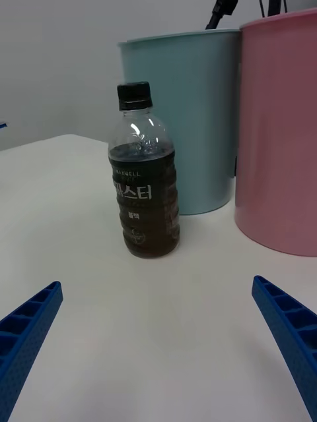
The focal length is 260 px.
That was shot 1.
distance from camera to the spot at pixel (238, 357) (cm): 19.5
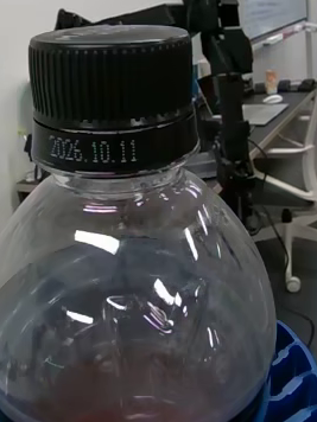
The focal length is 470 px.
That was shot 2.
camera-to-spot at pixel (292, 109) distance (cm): 222.2
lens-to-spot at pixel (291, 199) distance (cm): 207.6
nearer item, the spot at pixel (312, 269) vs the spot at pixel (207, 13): spot at pixel (207, 13)
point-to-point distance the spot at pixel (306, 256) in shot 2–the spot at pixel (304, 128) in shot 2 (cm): 64.8
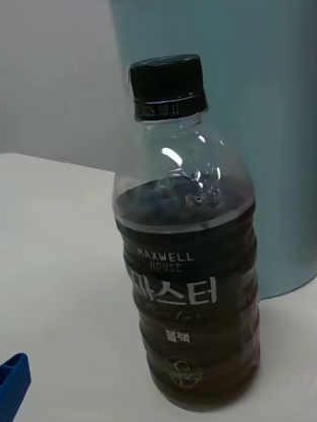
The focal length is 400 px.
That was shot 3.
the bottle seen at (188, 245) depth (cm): 16.9
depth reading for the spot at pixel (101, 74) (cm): 160.7
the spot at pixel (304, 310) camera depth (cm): 28.3
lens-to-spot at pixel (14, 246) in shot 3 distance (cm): 44.4
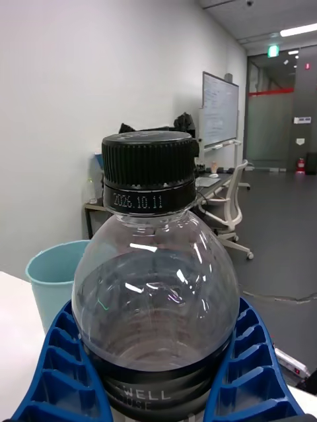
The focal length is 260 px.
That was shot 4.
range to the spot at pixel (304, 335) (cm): 154.4
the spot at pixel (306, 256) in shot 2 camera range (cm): 236.0
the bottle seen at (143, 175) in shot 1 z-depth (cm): 24.5
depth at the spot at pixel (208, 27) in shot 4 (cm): 375.2
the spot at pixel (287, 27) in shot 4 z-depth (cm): 480.5
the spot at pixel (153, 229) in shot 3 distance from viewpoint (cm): 17.0
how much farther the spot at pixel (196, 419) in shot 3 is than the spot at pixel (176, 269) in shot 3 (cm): 3.9
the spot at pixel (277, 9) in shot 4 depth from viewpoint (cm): 403.3
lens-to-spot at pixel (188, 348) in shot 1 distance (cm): 20.5
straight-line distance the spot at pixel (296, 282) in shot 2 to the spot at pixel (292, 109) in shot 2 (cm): 80.2
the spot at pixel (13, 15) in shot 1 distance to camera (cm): 109.3
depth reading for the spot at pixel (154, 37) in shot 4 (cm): 260.9
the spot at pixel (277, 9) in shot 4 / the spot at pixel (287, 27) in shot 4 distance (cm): 99.5
